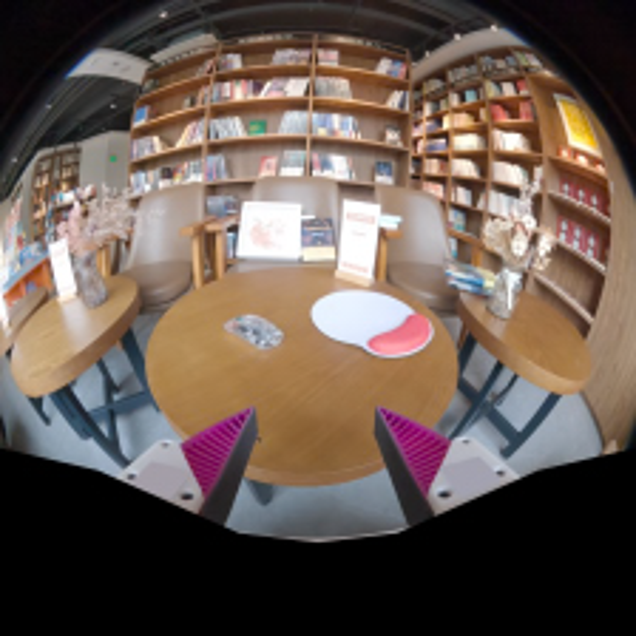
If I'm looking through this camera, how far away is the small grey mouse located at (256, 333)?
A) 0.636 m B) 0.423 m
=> B) 0.423 m
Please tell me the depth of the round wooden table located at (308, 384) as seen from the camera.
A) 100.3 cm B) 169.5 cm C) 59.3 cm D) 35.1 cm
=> D) 35.1 cm
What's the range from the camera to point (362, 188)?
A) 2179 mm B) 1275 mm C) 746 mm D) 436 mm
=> A) 2179 mm
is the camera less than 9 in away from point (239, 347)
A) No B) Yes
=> A) No
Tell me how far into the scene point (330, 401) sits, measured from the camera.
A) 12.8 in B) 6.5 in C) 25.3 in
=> A) 12.8 in
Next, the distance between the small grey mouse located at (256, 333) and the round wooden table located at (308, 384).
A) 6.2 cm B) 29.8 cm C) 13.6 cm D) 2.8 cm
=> C) 13.6 cm
